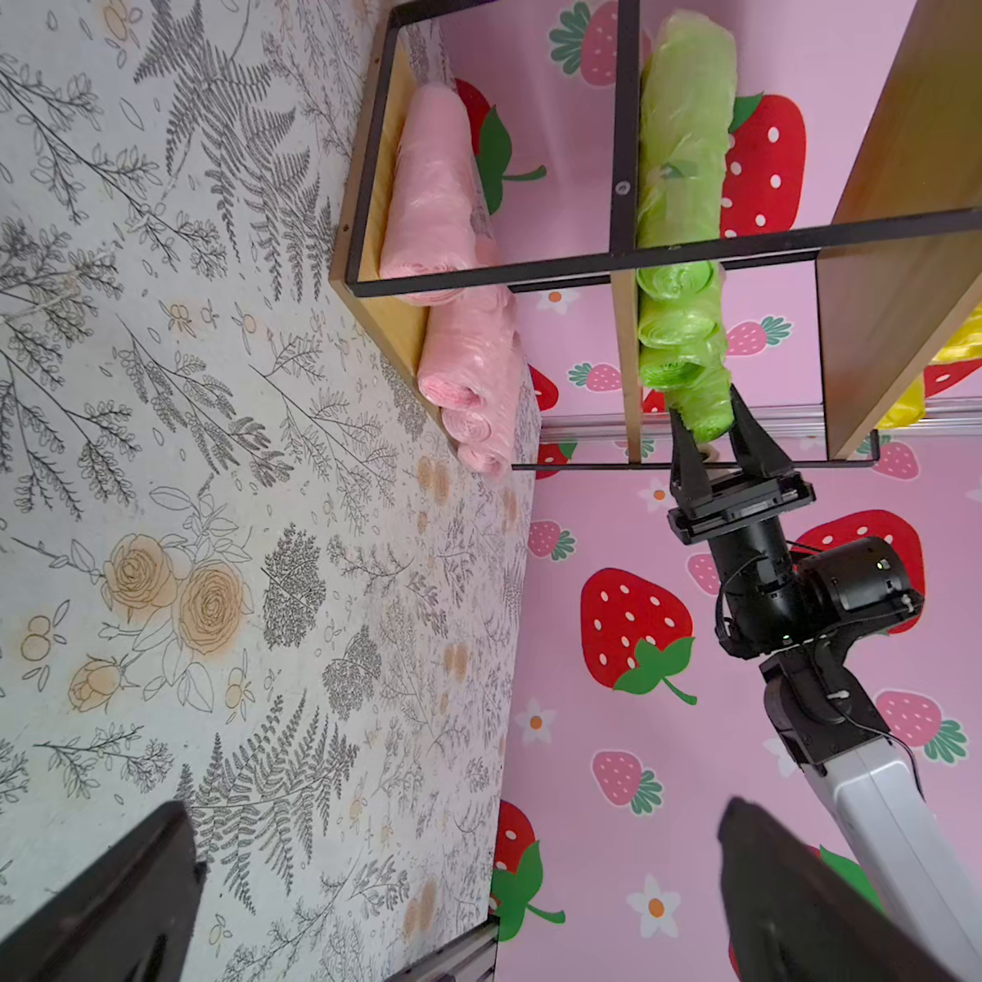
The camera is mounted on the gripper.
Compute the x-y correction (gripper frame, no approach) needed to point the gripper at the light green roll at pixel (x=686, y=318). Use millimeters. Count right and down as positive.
(138, -32)
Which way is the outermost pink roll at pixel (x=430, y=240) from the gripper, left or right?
left
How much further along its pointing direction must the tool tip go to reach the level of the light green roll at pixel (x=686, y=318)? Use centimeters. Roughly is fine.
30
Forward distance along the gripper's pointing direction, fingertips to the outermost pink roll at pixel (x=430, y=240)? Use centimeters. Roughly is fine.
32
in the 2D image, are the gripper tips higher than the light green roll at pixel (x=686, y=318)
no
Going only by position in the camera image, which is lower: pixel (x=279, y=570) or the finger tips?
the finger tips
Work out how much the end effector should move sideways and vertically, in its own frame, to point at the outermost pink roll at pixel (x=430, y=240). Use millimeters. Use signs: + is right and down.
(-24, -74)
